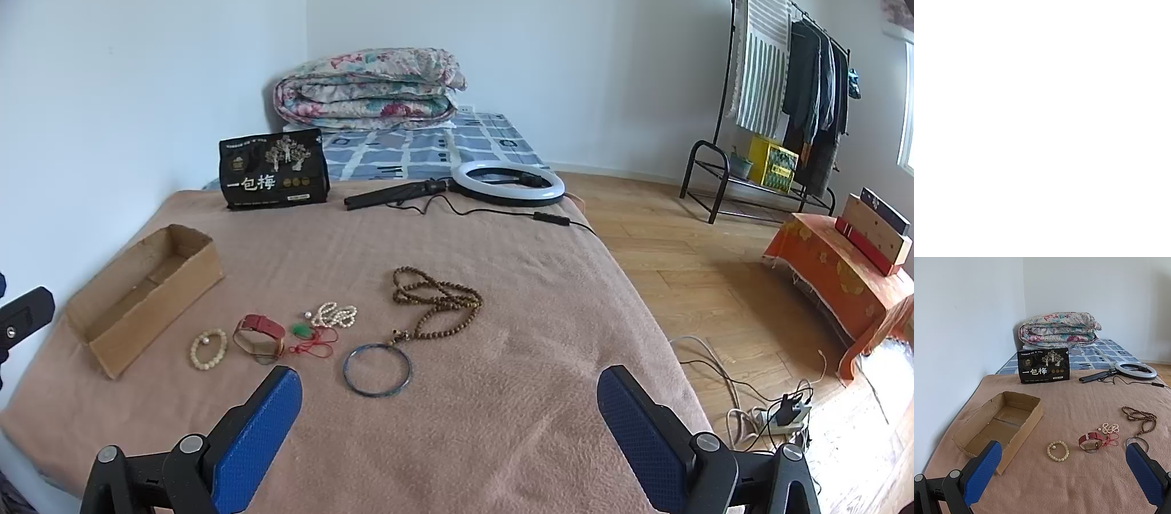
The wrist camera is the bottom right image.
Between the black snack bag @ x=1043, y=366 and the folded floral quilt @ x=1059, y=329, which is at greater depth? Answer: the folded floral quilt
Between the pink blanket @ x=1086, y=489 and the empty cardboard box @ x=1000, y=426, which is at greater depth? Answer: the empty cardboard box
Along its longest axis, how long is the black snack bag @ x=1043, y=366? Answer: roughly 23.4 centimetres
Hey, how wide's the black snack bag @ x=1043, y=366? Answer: roughly 15.2 centimetres
